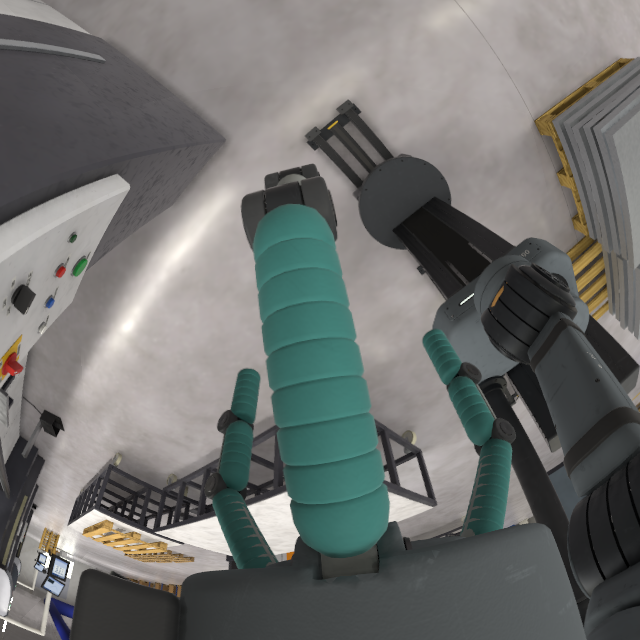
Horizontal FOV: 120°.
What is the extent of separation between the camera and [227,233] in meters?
1.52

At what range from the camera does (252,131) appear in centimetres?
123.2

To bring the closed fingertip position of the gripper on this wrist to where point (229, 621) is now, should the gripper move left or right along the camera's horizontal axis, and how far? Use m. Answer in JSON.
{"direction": "left", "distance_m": 0.019}

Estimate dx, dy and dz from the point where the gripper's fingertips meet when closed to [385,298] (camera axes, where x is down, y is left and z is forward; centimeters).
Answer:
(-12.5, -38.9, 163.4)

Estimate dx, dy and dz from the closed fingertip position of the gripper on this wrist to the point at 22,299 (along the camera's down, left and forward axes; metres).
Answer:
(-0.024, 0.419, 0.105)

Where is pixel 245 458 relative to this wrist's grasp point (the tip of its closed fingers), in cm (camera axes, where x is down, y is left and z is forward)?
(7.6, 4.4, -3.2)

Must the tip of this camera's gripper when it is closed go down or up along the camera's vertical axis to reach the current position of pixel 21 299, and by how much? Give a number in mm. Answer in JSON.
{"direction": "up", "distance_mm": 24}

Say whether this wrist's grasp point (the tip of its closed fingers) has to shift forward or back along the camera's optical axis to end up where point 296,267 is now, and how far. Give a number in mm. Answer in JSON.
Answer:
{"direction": "back", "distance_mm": 127}

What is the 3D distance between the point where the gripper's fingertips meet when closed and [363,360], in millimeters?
1953

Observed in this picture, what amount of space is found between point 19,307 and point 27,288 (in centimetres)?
3.0

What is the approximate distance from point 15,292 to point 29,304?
29 mm

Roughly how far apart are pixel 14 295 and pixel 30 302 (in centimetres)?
2.8

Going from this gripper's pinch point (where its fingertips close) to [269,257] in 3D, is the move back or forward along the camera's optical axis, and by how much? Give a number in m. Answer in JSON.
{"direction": "back", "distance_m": 0.126}

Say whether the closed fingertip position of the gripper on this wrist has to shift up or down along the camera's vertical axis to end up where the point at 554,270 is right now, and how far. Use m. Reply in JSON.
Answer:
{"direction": "up", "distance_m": 0.080}

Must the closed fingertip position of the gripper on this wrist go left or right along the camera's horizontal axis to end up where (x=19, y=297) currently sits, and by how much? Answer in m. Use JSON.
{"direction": "left", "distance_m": 0.423}

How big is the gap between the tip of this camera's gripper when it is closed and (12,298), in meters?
0.43

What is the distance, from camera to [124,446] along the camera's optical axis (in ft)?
8.75

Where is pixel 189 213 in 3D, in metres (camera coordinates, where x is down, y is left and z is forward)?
(-0.557, 0.683, 1.435)

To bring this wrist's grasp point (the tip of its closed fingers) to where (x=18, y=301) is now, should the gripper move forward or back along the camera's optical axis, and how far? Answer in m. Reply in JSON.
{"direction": "forward", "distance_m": 0.102}

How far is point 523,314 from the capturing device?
0.29 m
